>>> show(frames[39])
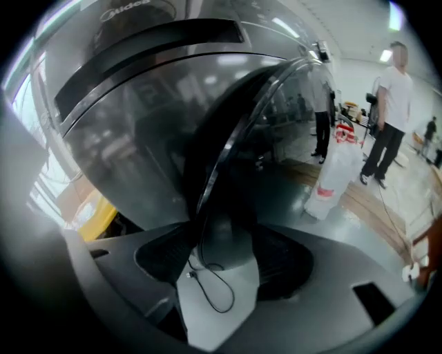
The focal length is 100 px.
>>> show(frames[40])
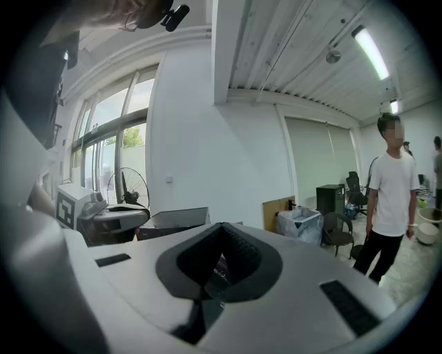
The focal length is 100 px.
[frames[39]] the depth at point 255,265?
458 mm, roughly.
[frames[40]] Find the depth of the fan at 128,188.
Estimated at 1228 mm.
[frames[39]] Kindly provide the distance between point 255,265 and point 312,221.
About 456 mm apart.
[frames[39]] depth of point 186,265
513 mm.
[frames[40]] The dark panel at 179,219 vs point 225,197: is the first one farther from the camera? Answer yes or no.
no
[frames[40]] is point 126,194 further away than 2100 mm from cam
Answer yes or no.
no
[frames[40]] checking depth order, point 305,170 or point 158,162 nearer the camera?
The nearer one is point 158,162.
